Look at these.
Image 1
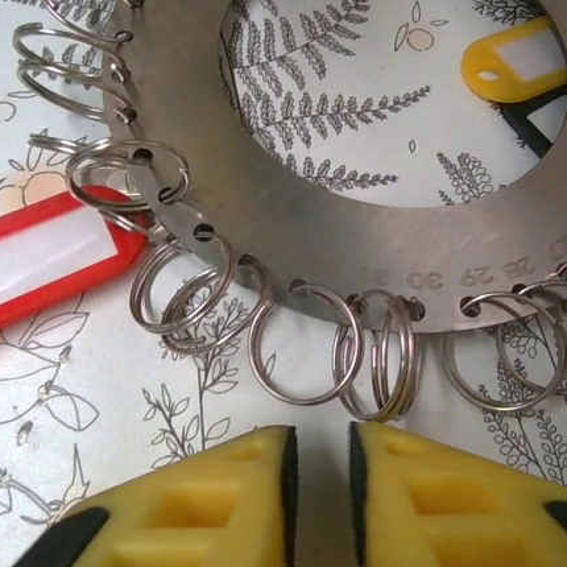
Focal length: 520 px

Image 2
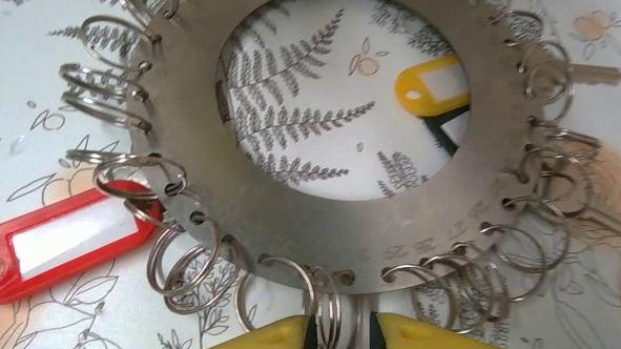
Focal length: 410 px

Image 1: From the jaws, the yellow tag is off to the right as seen in the photo.
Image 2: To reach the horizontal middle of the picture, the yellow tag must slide left.
